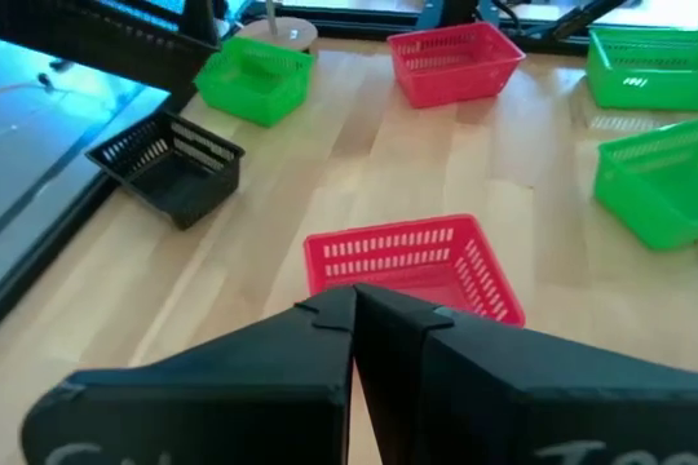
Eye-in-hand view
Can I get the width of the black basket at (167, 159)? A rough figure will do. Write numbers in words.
One hundred four millimetres.
